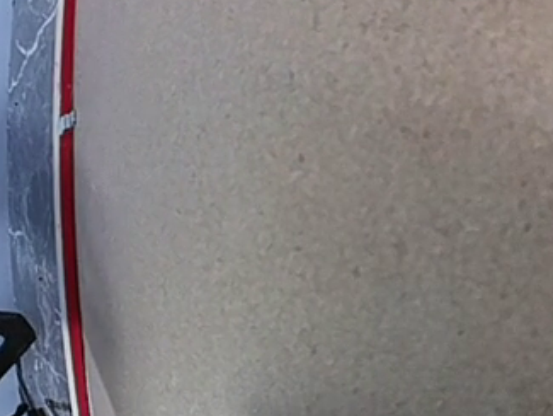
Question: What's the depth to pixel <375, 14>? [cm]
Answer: Approximately 10.2cm

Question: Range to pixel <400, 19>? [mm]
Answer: Approximately 97mm

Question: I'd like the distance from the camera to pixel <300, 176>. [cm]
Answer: Approximately 11.9cm

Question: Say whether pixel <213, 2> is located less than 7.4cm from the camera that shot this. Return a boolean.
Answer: False

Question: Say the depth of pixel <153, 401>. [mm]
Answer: Approximately 214mm

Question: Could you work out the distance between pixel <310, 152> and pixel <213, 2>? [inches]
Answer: Approximately 2.6in

